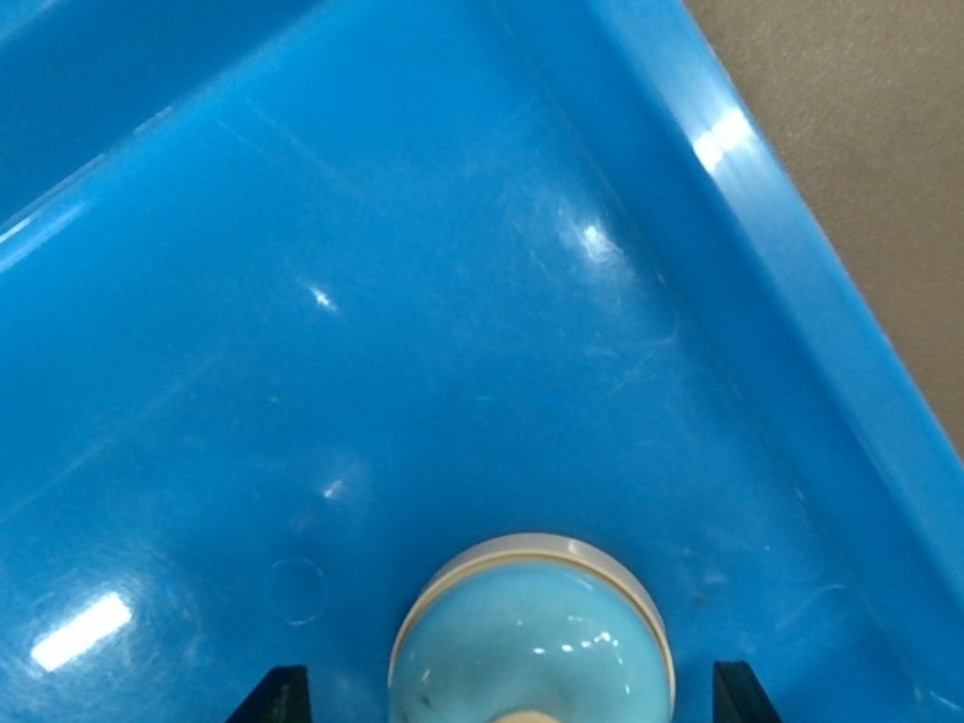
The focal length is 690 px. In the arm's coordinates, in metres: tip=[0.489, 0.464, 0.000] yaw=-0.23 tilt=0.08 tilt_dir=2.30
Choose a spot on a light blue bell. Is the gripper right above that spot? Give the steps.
Light blue bell: pixel (531, 690)
Spot straight below the gripper: (511, 676)
Gap right in the image ≈ 0.009 m
Gap up in the image ≈ 0.013 m (measured in the arm's xy plane; from this camera angle, the point appears below the landing spot)
Image right, in the arm's axes = (cos(yaw), sin(yaw)) = (cos(-0.23), sin(-0.23)) = (0.974, -0.228)
Image up, in the arm's axes = (-sin(yaw), cos(yaw)) = (0.228, 0.974)
Move = gap right × image right + gap up × image up = 0.009 × (0.974, -0.228) + 0.013 × (0.228, 0.974) = (0.012, 0.011) m
New position = tip + move = (0.489, 0.464) + (0.012, 0.011) = (0.501, 0.475) m
Length of the move = √(0.012² + 0.011²) = 0.016 m
Lined up (within 0.02 m)? 0.016 < 0.02, so yes
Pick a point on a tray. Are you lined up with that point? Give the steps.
Tray: pixel (835, 407)
Spot straight below the gripper: (511, 676)
Gap right in the image ≈ 0.067 m
Gap up in the image ≈ 0.065 m
Image right, in the arm's axes = (cos(yaw), sin(yaw)) = (cos(-0.23), sin(-0.23)) = (0.974, -0.228)
Image up, in the arm's axes = (-sin(yaw), cos(yaw)) = (0.228, 0.974)
Move = gap right × image right + gap up × image up = 0.067 × (0.974, -0.228) + 0.065 × (0.228, 0.974) = (0.080, 0.048) m
New position = tip + move = (0.489, 0.464) + (0.080, 0.048) = (0.569, 0.512) m
Length of the move = √(0.080² + 0.048²) = 0.093 m
Lined up (within 0.02 m)? 0.093 ≥ 0.02, so no
